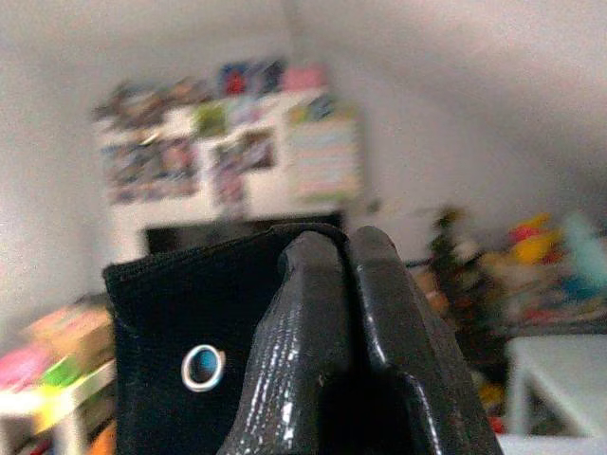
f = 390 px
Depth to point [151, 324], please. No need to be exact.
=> 10 cm or so.
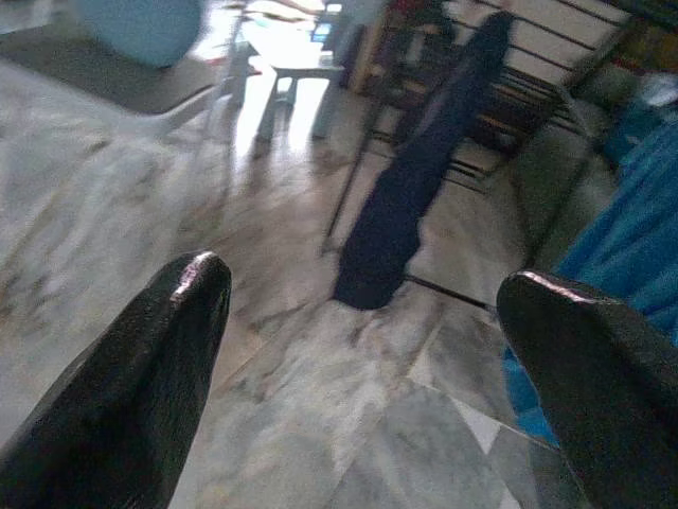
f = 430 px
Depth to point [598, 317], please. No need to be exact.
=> 7 cm or so.
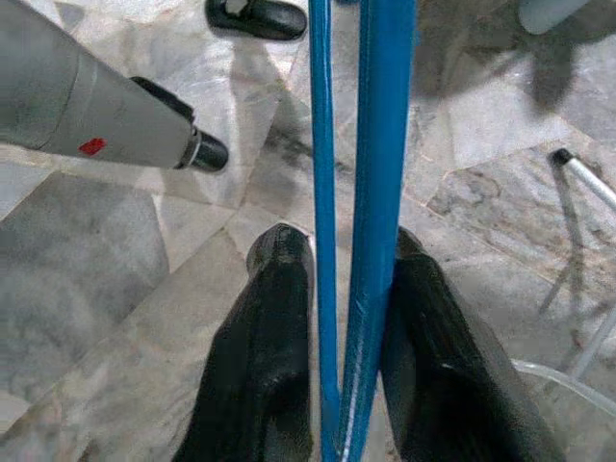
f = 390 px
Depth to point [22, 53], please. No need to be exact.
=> 19 cm or so.
